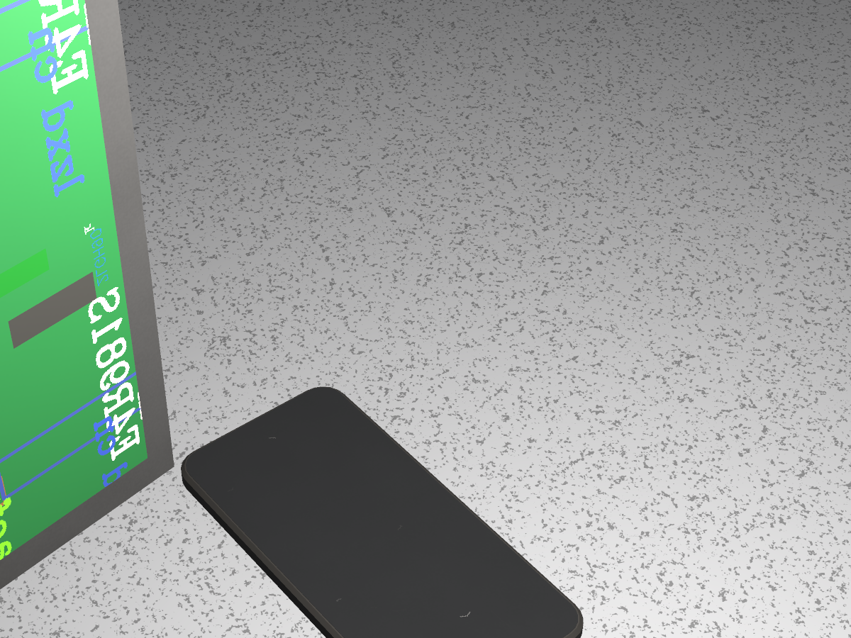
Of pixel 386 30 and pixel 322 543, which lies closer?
pixel 322 543

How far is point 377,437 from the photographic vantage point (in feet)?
1.997

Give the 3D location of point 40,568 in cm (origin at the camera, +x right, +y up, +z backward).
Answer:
(-13.9, -9.0, -56.8)

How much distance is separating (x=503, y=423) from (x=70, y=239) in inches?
11.29

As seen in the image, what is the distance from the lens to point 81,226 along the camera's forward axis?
1.223 feet

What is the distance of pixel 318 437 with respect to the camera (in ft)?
1.995

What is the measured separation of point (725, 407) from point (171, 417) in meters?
0.223

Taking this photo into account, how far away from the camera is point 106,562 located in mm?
570

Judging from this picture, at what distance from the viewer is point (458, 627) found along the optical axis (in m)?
0.542

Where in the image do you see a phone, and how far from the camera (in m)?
(367,530), 0.574 m

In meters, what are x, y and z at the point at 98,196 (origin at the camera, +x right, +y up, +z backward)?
(-0.078, 0.029, -0.372)

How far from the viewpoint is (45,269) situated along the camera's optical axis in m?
0.370

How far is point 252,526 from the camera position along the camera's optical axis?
1.883ft

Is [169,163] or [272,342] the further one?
[169,163]

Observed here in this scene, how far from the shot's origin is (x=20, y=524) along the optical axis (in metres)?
0.408

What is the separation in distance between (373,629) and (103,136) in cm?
23.8

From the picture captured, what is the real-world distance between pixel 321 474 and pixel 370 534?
0.035 m

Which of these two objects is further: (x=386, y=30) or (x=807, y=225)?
(x=386, y=30)
